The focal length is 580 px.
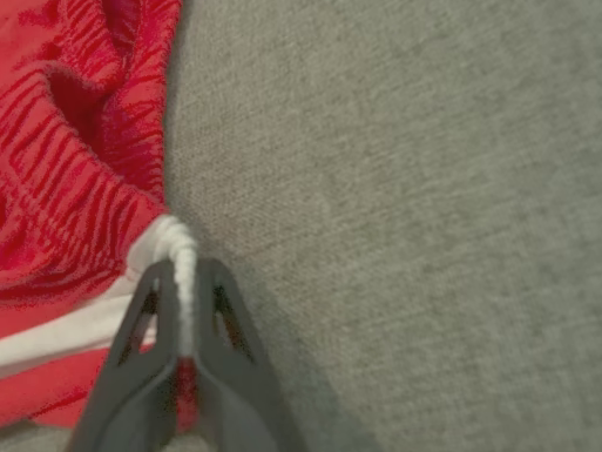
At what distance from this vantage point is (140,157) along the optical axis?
0.417 ft

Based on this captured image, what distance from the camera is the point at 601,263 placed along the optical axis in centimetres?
8.2

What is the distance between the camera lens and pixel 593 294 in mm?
81

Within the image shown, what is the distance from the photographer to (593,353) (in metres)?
0.08

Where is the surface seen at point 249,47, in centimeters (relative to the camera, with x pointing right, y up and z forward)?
(-1.2, 4.1, 13.3)

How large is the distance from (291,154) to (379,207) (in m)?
0.02

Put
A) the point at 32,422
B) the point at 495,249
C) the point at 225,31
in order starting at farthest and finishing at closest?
the point at 225,31
the point at 32,422
the point at 495,249

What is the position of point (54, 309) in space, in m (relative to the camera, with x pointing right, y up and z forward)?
(-0.053, -0.018, 0.118)

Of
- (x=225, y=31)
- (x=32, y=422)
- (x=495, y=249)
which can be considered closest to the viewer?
(x=495, y=249)

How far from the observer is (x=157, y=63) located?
13.9cm

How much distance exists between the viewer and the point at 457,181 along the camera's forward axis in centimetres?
9.5

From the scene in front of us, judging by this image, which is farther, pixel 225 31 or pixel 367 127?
pixel 225 31

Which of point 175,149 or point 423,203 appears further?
point 175,149

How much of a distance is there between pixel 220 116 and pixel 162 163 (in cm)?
1.7

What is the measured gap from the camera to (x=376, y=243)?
0.10 metres

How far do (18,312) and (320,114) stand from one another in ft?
0.26

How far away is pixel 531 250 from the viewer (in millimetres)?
86

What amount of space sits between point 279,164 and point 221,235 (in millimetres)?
18

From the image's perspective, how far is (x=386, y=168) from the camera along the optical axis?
0.10m

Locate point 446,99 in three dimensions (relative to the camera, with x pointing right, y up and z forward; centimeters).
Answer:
(2.3, 2.1, 10.3)

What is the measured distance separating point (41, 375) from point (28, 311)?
0.66 inches

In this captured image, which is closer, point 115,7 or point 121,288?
point 121,288
